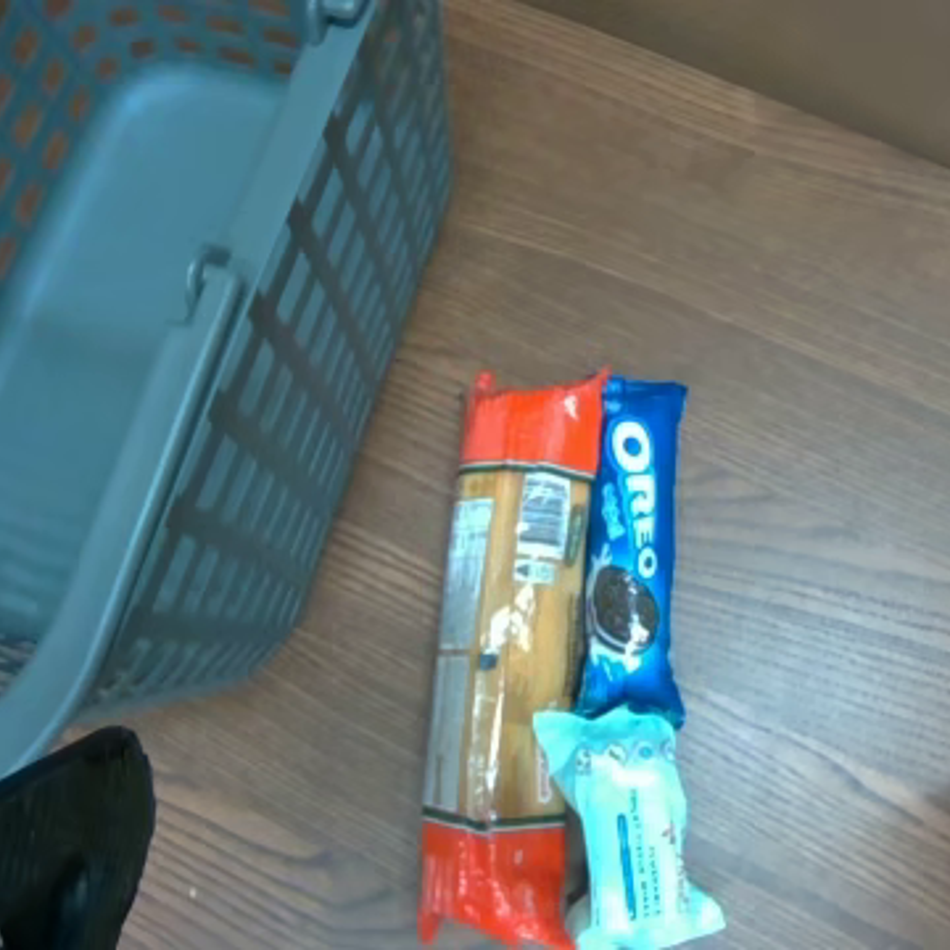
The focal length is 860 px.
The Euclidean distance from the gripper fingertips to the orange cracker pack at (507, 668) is 34.3 cm.
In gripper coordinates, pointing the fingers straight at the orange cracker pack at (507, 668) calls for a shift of 4.0 cm to the left and 20.4 cm down.
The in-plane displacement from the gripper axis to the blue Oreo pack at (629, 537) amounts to 2.2 cm to the right and 16.1 cm down.
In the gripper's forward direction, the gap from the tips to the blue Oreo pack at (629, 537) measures 33.1 cm.
